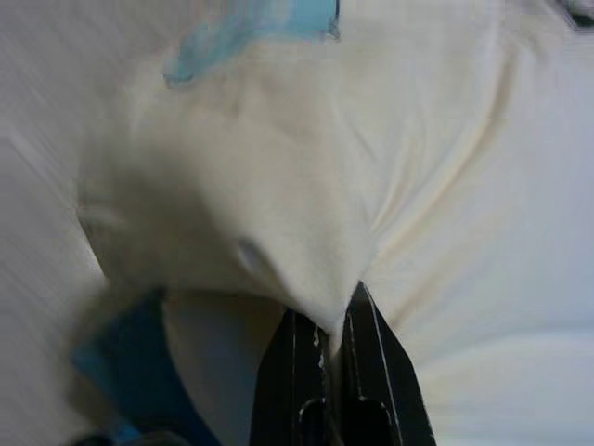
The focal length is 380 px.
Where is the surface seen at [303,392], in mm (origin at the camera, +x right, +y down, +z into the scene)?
(1, 31, 69)

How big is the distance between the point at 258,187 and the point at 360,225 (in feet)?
0.09

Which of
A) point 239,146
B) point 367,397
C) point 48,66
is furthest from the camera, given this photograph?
point 48,66

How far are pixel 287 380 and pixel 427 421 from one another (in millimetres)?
26

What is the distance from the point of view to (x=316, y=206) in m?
0.09

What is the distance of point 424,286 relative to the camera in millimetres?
111

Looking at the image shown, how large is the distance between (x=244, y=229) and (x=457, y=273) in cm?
7.6

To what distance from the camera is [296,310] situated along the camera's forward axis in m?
0.08

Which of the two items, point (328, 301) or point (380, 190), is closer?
point (328, 301)

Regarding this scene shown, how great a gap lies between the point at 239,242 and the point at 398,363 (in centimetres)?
4.2

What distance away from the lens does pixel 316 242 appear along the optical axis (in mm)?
85

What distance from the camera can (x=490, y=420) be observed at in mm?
103

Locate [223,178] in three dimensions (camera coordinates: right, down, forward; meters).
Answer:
(-0.018, -0.010, 0.092)

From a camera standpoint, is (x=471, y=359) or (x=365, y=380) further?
(x=471, y=359)

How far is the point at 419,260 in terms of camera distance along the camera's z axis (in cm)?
11.9

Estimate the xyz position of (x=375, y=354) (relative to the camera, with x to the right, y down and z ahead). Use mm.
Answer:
(15, 27, 76)

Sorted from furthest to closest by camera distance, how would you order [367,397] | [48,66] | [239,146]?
[48,66] > [239,146] > [367,397]

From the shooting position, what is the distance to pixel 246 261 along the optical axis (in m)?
0.08

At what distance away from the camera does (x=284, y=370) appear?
7.3 centimetres

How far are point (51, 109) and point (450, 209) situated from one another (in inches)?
22.18

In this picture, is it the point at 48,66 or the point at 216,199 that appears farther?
the point at 48,66

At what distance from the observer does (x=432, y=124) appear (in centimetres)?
13.6
